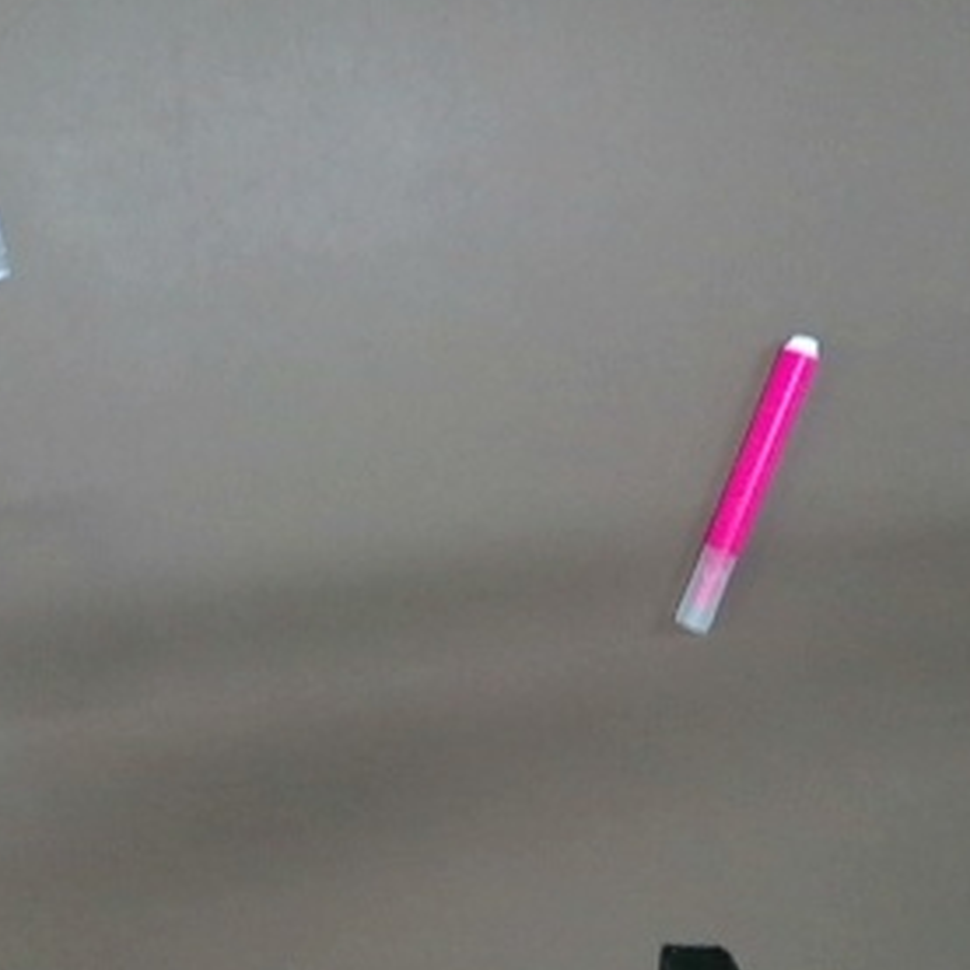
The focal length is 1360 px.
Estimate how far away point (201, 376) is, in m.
0.563
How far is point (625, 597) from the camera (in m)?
0.582
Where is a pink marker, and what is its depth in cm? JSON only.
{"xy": [800, 358], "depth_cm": 56.8}
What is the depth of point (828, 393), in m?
0.578
